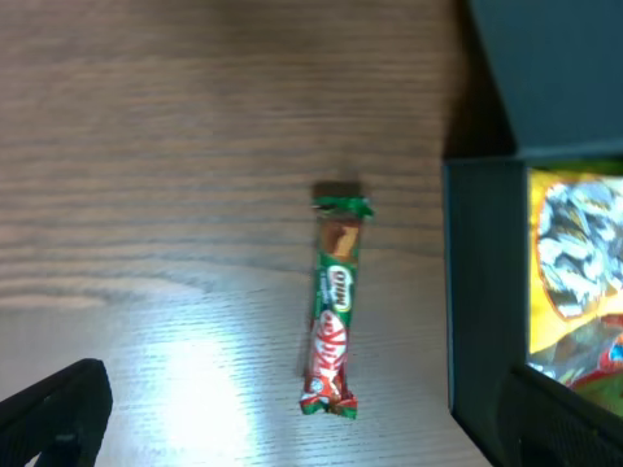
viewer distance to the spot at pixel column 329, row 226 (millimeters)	249
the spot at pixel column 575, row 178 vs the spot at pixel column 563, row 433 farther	spot at pixel column 575, row 178
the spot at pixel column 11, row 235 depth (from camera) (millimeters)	244
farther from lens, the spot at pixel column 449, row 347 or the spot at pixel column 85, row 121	spot at pixel column 449, row 347
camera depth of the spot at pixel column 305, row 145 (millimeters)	261
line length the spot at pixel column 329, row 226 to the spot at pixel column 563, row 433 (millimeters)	183
